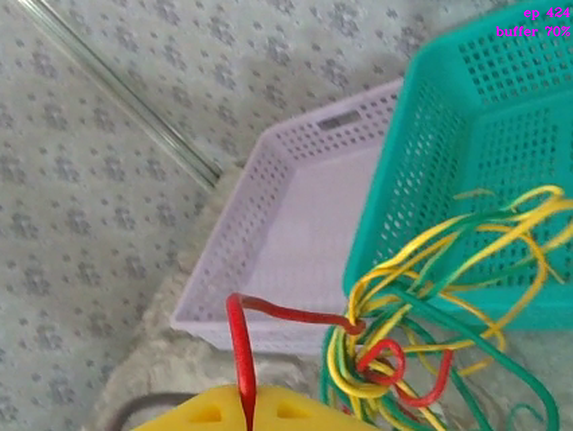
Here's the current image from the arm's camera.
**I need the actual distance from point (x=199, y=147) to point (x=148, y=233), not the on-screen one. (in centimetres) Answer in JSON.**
{"estimate_cm": 19.2}

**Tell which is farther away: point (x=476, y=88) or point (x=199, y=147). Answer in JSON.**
{"estimate": "point (x=199, y=147)"}

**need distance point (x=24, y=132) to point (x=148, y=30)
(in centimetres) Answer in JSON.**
{"estimate_cm": 24.8}

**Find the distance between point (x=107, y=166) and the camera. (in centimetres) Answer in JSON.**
{"estimate_cm": 88.0}

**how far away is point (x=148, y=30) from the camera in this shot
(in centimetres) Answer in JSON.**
{"estimate_cm": 78.9}

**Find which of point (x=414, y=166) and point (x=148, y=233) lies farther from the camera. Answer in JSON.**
{"estimate": "point (x=148, y=233)"}

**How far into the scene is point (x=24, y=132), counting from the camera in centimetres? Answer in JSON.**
{"estimate_cm": 78.2}

